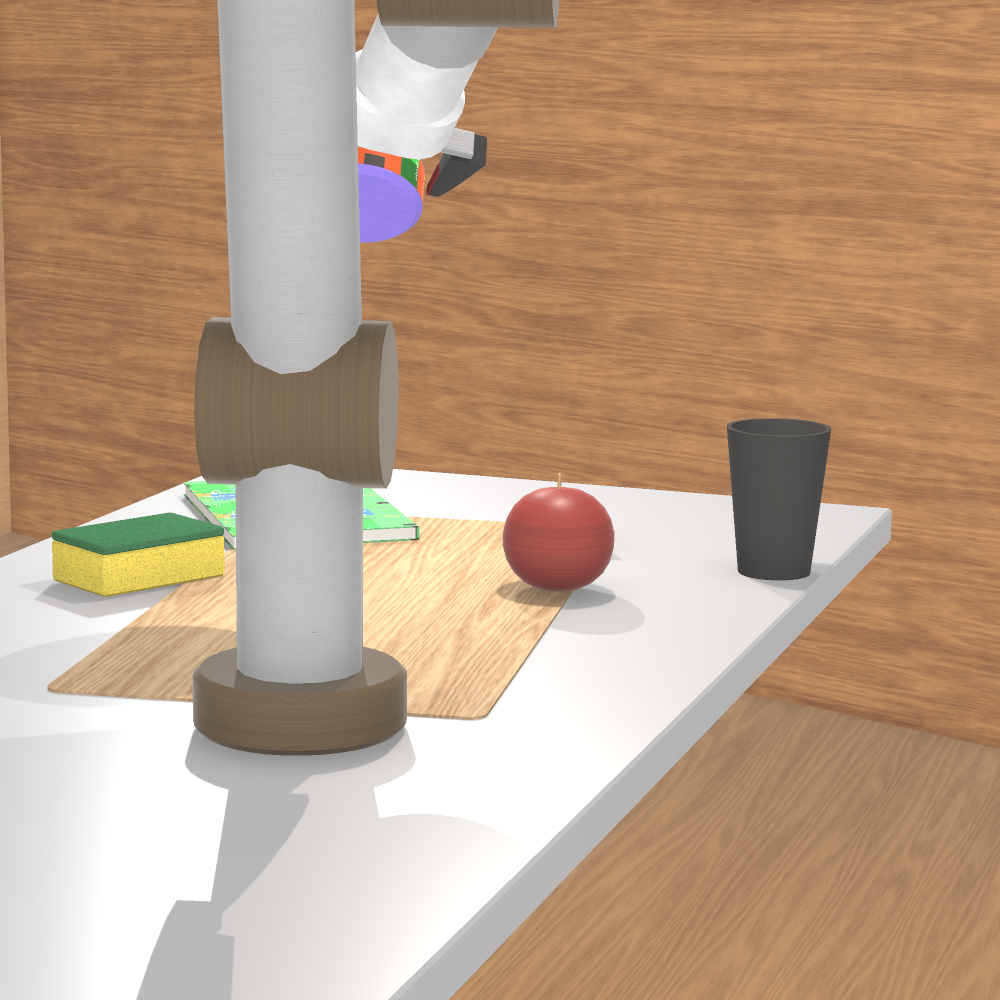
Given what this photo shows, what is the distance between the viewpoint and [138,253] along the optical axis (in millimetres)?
5431

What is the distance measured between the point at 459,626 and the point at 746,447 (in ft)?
0.873

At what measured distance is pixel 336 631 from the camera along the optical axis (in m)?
1.445

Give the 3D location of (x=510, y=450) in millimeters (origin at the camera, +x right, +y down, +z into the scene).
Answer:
(20, -93, 4873)

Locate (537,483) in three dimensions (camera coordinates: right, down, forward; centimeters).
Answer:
(3.2, -1.4, 219.3)

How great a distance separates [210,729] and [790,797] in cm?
268.5

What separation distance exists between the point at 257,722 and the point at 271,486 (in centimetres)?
12.9

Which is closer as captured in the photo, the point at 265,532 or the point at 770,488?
the point at 265,532

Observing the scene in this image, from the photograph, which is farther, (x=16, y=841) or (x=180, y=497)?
(x=180, y=497)

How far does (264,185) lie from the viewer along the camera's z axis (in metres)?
1.366

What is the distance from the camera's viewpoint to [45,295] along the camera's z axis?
5635 millimetres

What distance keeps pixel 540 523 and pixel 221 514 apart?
0.326 meters

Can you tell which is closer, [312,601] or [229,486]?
[312,601]

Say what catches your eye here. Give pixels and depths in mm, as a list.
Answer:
- sponge (137, 554): 1787 mm

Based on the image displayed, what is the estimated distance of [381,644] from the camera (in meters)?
1.663

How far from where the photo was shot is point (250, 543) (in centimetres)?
143.8

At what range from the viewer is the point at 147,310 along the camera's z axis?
5.440 m

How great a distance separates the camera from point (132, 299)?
546.3 centimetres
